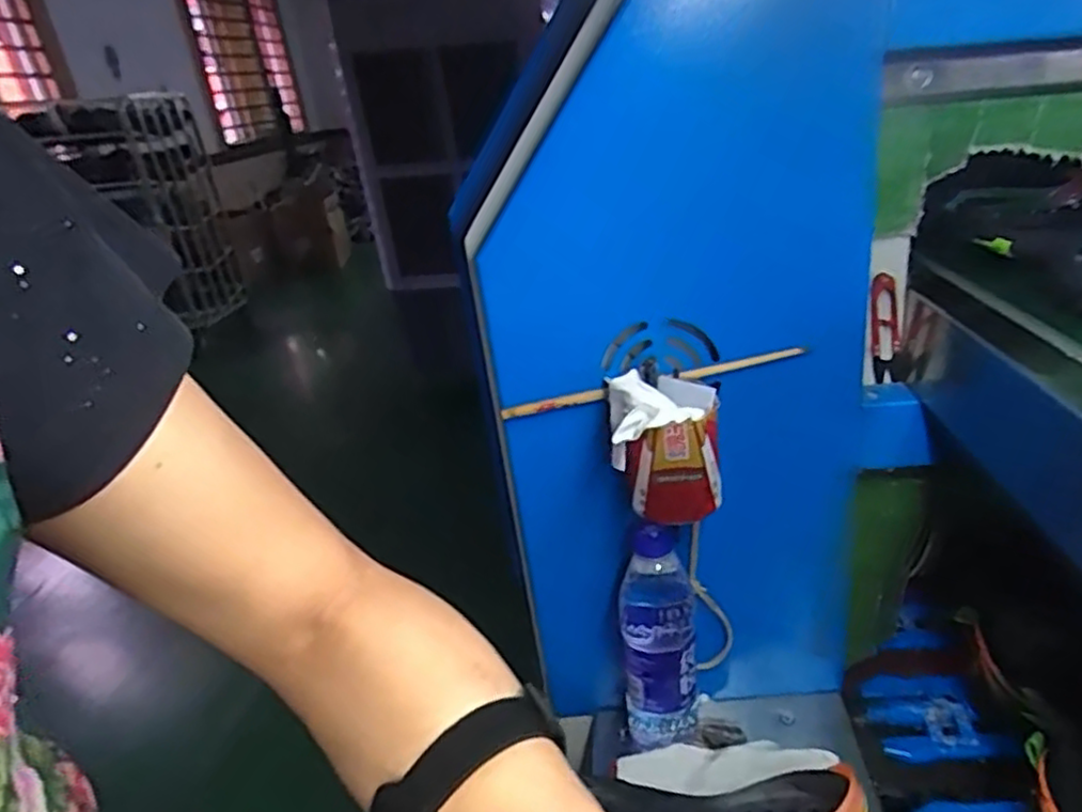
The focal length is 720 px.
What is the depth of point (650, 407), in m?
0.47
